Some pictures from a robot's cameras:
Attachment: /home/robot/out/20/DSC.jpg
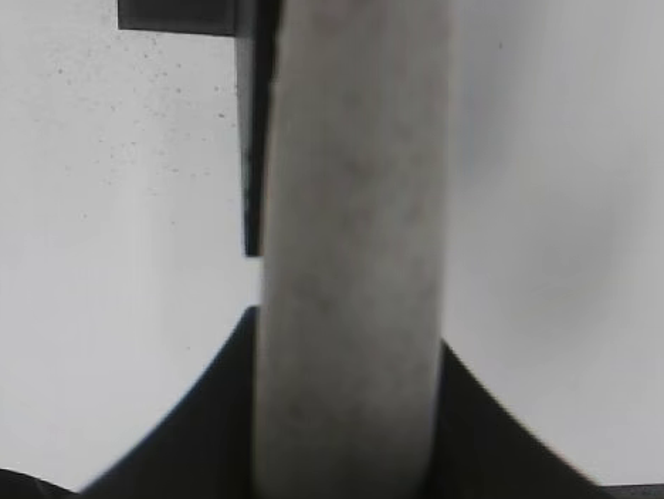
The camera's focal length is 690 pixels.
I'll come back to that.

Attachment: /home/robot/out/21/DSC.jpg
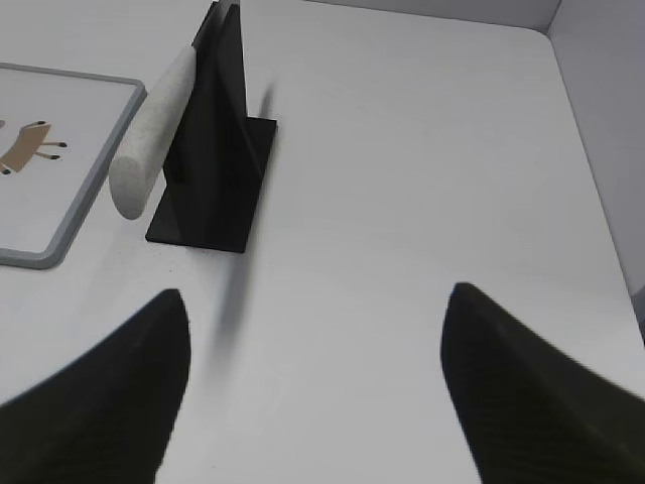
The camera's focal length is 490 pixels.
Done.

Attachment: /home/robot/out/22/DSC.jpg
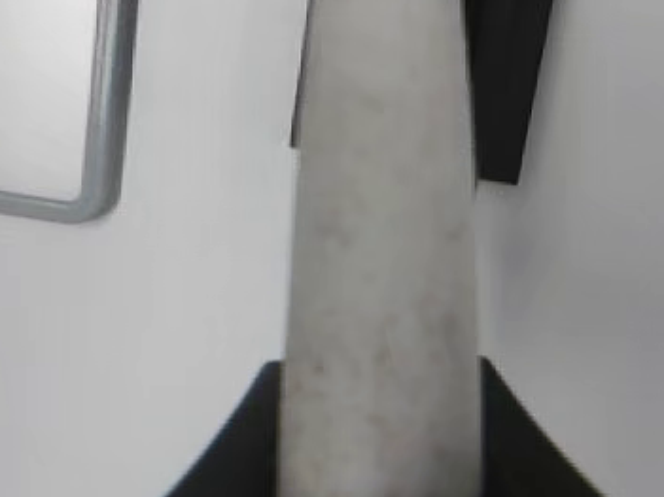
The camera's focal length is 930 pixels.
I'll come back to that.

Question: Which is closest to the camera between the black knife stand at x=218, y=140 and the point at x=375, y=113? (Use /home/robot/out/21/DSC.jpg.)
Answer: the black knife stand at x=218, y=140

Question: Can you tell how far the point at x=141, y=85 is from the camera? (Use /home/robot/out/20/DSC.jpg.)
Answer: 0.189m

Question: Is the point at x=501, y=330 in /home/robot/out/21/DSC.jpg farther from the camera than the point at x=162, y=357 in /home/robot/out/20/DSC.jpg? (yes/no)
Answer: no

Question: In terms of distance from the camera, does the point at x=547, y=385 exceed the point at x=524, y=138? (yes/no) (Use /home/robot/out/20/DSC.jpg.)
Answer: yes

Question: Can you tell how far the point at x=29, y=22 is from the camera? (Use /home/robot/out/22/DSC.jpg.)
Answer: 0.302m

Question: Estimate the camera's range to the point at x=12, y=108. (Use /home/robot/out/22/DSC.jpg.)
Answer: 0.309m

